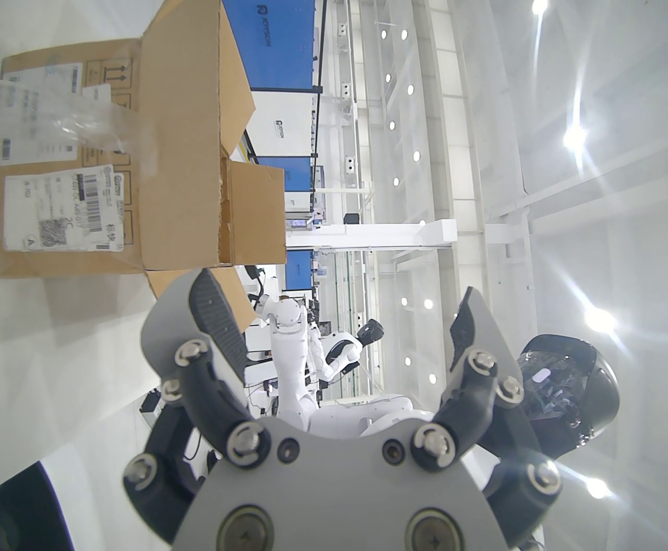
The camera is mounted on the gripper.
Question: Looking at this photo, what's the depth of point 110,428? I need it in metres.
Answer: 1.044

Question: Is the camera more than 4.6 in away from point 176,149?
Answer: Yes

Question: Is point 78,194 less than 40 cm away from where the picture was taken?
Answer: Yes

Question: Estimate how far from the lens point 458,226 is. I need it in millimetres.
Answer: 4653

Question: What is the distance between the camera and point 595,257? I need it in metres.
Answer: 3.142

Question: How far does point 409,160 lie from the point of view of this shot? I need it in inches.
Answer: 228.2

